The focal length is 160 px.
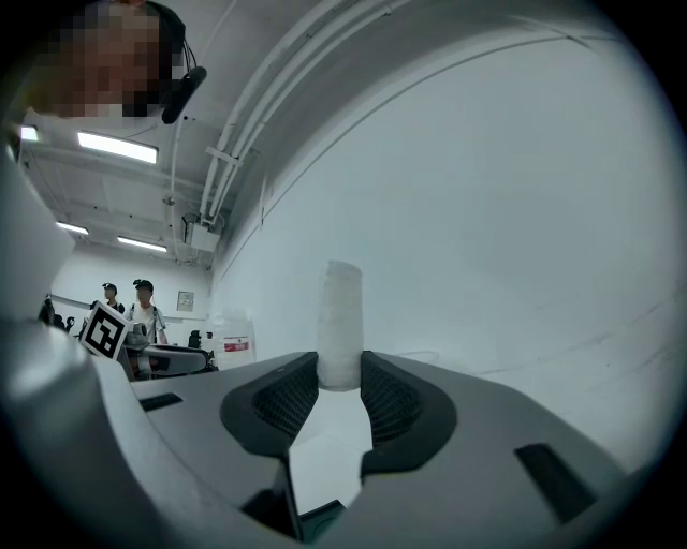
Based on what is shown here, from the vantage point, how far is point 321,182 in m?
0.816

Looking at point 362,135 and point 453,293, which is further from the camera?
point 362,135

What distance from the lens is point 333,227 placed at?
672 millimetres

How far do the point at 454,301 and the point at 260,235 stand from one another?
1.514 m

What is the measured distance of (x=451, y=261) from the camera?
0.345 metres

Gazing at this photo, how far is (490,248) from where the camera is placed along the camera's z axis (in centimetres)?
28.5

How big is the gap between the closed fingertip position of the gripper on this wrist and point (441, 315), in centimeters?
34.2

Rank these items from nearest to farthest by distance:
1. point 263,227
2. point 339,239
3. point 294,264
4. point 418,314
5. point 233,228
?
point 418,314, point 339,239, point 294,264, point 263,227, point 233,228

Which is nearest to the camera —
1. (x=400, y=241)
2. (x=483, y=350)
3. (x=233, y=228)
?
(x=483, y=350)

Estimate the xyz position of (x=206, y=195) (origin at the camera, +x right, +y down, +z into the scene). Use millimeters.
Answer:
(-1841, -1056, 1736)

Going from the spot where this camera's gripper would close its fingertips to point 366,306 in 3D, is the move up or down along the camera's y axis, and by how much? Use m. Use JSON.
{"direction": "down", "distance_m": 0.052}

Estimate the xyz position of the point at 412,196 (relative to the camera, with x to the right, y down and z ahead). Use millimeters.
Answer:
(218, -229, 442)

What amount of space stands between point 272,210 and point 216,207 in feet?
4.914

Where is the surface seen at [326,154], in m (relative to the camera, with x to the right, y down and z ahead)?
(-0.082, -0.705, 0.849)

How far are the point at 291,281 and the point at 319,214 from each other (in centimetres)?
37.1

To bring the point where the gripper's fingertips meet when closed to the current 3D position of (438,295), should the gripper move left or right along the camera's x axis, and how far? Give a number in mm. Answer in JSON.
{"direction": "right", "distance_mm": 242}

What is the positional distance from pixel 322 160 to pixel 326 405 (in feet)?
4.102

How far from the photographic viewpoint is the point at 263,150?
1821 millimetres

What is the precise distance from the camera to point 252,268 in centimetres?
138.1

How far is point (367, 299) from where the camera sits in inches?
19.46

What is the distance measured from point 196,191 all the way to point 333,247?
352.9cm

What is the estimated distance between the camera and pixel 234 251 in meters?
2.189

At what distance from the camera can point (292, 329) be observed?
75.9 centimetres

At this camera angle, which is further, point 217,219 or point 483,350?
point 217,219

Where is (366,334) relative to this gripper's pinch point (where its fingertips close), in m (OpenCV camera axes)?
(0.086, 0.135, 0.366)

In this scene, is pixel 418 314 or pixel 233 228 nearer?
pixel 418 314

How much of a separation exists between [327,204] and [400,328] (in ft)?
2.029
